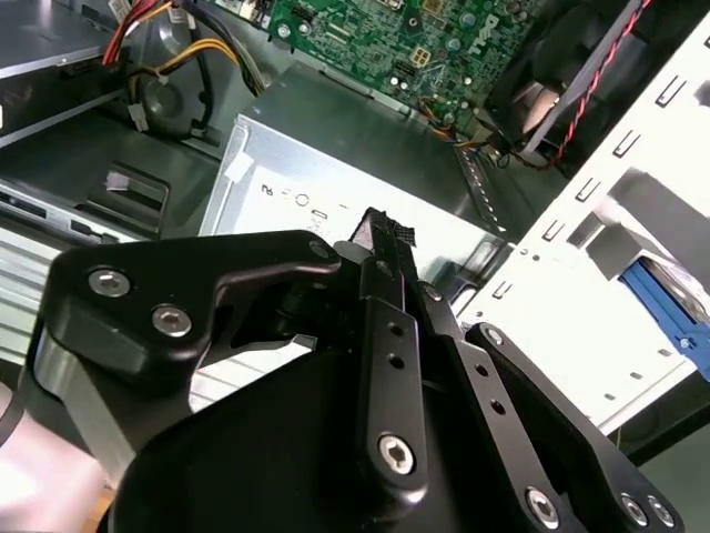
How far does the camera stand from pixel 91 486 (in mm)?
382

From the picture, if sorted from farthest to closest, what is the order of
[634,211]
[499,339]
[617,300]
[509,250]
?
[617,300] → [634,211] → [509,250] → [499,339]

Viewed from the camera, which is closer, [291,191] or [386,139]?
[291,191]

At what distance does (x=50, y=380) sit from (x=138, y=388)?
19 mm

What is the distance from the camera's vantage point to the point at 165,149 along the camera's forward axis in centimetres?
33.3

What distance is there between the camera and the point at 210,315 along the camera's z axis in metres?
0.08

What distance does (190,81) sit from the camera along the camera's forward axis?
0.32 m

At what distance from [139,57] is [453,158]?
23.4 cm

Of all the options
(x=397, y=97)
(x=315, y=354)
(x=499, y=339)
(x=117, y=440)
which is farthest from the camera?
(x=397, y=97)

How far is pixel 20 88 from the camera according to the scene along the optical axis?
21.9cm

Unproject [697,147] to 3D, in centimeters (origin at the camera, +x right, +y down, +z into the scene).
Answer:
(26.2, -8.9, 33.0)

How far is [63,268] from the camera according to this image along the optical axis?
0.231 feet

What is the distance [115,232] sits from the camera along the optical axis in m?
0.21

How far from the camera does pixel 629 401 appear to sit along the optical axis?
19.50 inches

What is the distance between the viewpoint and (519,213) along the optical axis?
0.23m

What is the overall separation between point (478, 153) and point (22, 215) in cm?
28.8

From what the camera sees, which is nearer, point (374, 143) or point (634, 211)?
point (374, 143)

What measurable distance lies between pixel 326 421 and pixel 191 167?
0.979 ft

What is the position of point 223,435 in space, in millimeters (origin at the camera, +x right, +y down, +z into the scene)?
(-19, 25, 63)

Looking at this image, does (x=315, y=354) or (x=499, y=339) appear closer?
(x=315, y=354)

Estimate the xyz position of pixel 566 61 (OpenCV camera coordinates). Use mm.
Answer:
(94, -90, 193)

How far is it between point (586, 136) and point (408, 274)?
109mm

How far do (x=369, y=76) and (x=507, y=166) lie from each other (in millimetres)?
114
